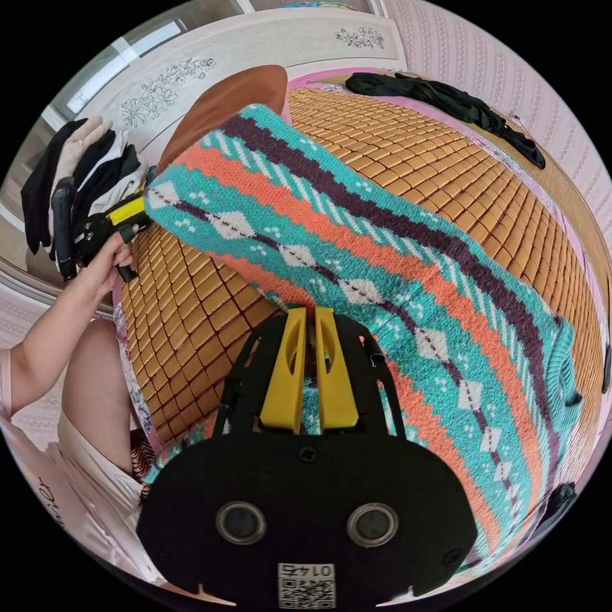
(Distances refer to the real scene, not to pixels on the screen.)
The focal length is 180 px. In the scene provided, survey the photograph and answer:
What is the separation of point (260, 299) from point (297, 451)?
14.5 centimetres

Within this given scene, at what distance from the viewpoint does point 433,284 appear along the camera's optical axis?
0.13 m

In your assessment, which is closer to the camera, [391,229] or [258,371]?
[258,371]

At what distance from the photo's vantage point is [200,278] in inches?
7.78

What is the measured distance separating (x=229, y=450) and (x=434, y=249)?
0.19 m

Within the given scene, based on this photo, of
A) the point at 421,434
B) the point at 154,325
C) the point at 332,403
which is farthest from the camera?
the point at 154,325

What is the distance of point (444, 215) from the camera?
0.16m

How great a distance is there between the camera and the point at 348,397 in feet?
0.22

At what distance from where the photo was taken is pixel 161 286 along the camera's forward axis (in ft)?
0.70

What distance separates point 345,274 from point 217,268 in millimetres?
143

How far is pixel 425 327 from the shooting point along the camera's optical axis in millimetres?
130

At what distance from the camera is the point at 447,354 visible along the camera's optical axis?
121 mm

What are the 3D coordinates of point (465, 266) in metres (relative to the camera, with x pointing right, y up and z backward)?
(0.145, 0.037, -0.128)

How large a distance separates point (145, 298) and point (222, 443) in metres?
0.29

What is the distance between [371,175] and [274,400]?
0.26 meters

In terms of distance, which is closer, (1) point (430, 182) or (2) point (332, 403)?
(2) point (332, 403)

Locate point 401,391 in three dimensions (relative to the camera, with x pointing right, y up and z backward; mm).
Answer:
(74, -66, -122)

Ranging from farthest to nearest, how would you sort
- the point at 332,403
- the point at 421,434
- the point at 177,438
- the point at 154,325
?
1. the point at 154,325
2. the point at 177,438
3. the point at 421,434
4. the point at 332,403

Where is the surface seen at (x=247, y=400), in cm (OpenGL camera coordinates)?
(-2.3, -3.6, -6.4)

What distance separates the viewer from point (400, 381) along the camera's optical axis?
125 mm

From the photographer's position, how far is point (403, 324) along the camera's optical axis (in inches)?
5.27

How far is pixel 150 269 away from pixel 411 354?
36.5 cm

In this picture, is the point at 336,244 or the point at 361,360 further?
the point at 336,244
